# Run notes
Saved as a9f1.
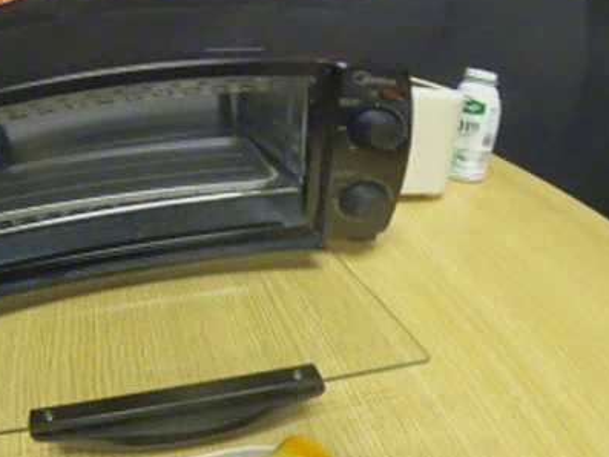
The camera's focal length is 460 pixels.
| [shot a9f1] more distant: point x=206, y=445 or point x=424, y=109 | Point x=424, y=109. |
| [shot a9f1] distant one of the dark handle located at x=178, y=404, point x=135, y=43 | Point x=135, y=43. |
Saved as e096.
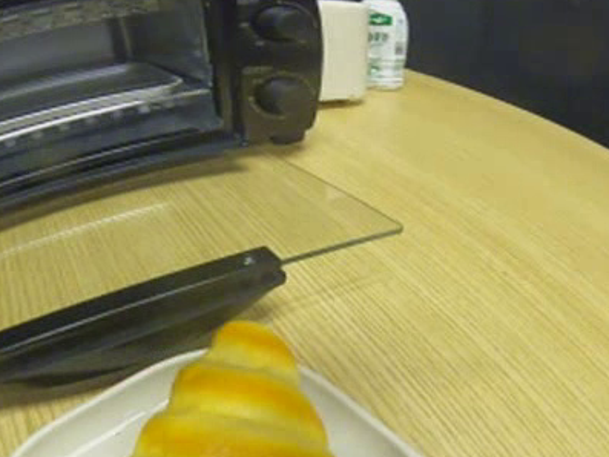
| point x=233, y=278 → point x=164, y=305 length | 3.6cm. |
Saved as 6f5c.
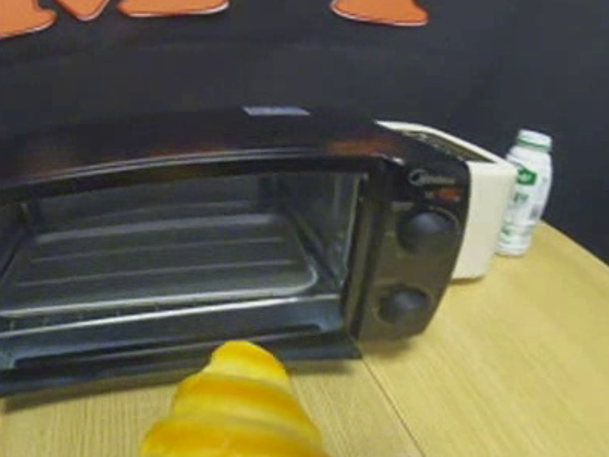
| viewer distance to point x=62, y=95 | 74.5cm. |
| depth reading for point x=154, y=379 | 33.1cm. |
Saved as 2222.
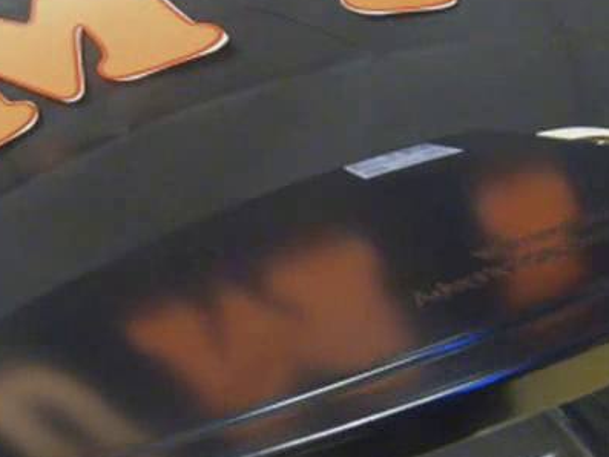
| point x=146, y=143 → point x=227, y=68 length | 18.3cm. |
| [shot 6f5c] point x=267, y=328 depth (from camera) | 35.8cm. |
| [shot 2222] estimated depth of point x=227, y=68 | 65.1cm. |
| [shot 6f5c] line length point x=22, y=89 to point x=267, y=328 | 72.4cm. |
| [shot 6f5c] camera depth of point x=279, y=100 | 86.6cm. |
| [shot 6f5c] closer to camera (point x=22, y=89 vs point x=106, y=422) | Point x=106, y=422. |
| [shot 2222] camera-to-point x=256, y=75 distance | 65.8cm. |
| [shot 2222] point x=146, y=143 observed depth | 66.3cm. |
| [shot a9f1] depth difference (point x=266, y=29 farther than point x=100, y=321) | 55.0cm. |
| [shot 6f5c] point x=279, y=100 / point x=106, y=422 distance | 72.2cm. |
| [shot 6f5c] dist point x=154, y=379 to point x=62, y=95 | 67.2cm. |
